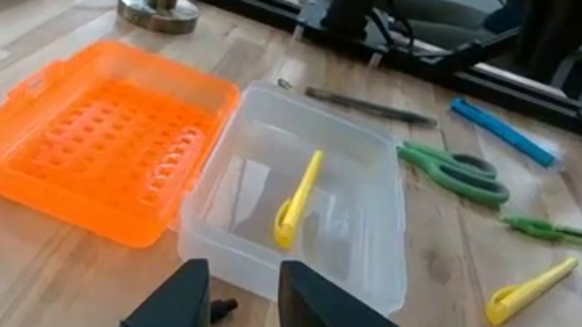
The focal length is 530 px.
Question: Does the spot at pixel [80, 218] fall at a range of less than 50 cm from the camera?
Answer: Yes.

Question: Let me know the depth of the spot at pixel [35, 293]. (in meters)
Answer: About 0.249 m from the camera.

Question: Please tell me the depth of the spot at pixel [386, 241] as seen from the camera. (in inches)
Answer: Roughly 14.4 in.

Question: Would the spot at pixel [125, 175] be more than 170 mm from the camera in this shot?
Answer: Yes.

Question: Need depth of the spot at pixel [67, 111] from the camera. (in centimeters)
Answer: About 38.1 cm from the camera.

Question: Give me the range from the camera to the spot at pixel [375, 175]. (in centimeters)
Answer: Somewhere near 45.9 cm.

